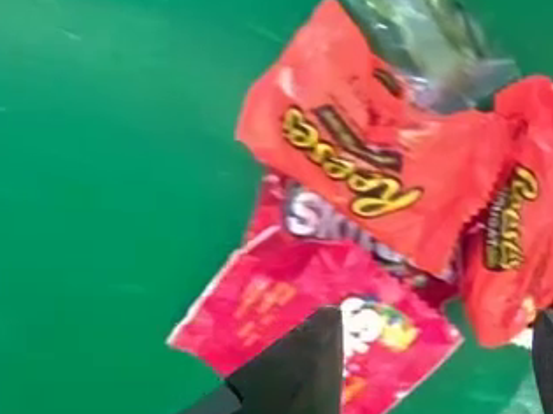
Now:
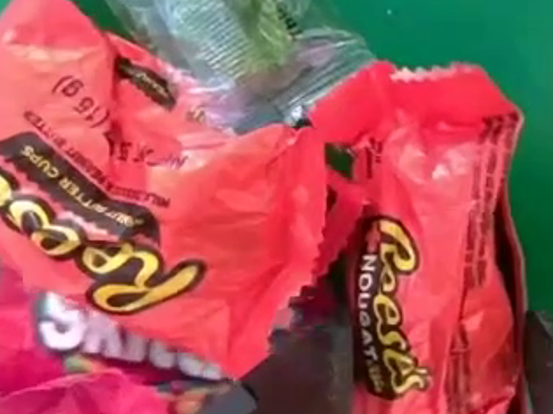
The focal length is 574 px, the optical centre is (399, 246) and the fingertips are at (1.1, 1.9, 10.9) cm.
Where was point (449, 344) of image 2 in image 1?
[542, 245]
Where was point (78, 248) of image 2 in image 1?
[348, 174]
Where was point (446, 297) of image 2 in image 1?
[552, 217]
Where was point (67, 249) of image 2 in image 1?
[343, 175]
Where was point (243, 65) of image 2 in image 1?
[447, 72]
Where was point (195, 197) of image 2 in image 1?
[422, 148]
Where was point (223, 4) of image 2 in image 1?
[441, 35]
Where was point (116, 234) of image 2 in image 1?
[375, 167]
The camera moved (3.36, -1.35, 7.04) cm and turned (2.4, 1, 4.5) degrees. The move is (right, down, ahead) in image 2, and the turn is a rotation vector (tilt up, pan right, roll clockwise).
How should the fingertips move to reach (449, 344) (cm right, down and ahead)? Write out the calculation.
Match in image 1: (542, 245)
Lens distortion: small
Corrected for the turn = (542, 245) rotated by (-2.4, -1, -4.5) degrees = (532, 258)
Shift in y = 258 - 344 = -86 px
Pixels from centre = 258 - 246 = 12 px
Depth = (focal length * move down - pixels from centre * move ahead) / shift = (574 * (-1.35) - 12 * 7.04) / (-86) = (-774.9 - 84.48) / (-86) = -859.38 / (-86) = 10.0 cm
Right of the camera = (x - centre x) * depth / focal length = (449 - 399) * 10.0 / 574 = 0.9 cm
Down from the camera = (y - centre y) * depth / focal length = (344 - 246) * 10.0 / 574 = 1.7 cm
Offset = (right, down, depth) - fingertips = (0.9, 1.7, 10.0) - (1.1, 1.9, 10.9) = (-0.2, -0.2, -0.9) cm
Between the fingers? yes
